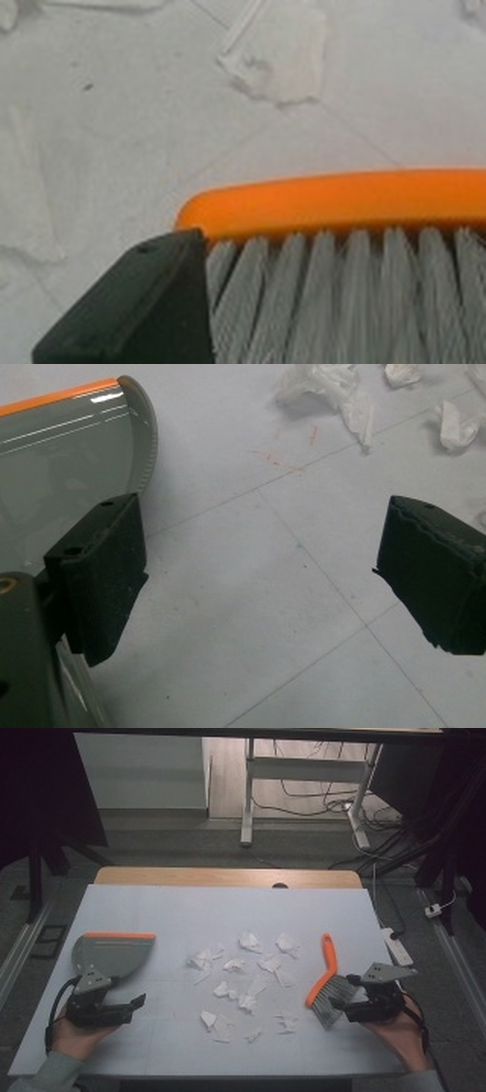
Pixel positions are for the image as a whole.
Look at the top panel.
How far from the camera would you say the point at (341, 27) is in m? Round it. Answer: About 0.21 m
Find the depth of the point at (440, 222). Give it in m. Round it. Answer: About 0.14 m
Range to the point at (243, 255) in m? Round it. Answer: About 0.15 m
